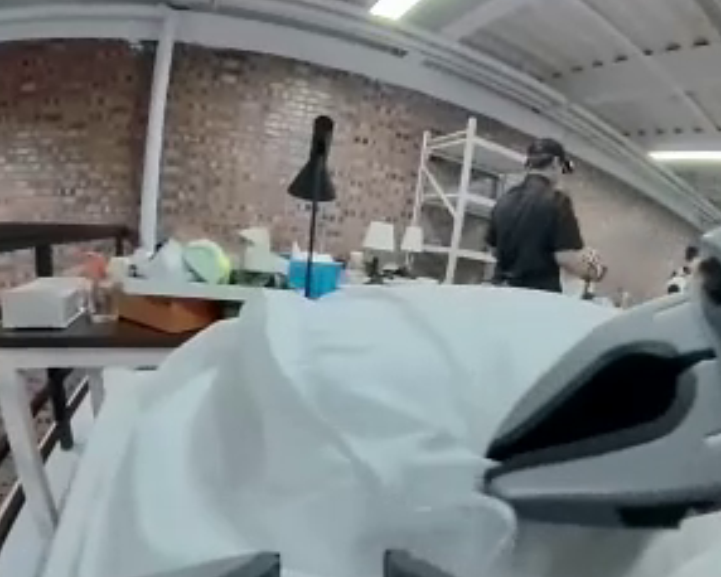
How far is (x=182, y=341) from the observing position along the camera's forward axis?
73.0cm

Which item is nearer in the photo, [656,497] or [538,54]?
[656,497]

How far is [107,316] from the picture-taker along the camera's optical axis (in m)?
0.793

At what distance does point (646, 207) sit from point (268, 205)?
16.510 feet

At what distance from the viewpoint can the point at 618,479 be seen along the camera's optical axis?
0.103 meters

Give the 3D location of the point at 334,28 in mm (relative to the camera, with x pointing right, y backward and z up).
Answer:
(-170, -2865, 2077)

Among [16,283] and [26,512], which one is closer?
[26,512]

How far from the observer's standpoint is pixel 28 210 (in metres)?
2.222

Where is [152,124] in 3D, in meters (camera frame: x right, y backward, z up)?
(-1.386, -2.394, 1.183)

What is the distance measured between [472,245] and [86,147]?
3299 millimetres

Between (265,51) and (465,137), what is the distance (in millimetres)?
1607

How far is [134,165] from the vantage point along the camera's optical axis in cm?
250.8

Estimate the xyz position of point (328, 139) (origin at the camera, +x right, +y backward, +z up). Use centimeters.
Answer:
(-6.8, -87.4, 34.2)

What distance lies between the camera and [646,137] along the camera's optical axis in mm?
4354

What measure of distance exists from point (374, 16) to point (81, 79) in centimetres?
209.3

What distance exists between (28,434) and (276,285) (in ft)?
2.192

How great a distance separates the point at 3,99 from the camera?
2.045 m

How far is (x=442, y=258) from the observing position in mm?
3510

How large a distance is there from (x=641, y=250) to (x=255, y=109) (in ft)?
16.885

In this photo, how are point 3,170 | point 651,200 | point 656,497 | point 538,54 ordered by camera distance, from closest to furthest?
point 656,497 < point 3,170 < point 538,54 < point 651,200

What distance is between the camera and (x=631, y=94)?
297.1cm

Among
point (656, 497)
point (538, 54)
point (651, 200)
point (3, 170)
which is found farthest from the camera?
point (651, 200)

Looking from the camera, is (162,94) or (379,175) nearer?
(162,94)
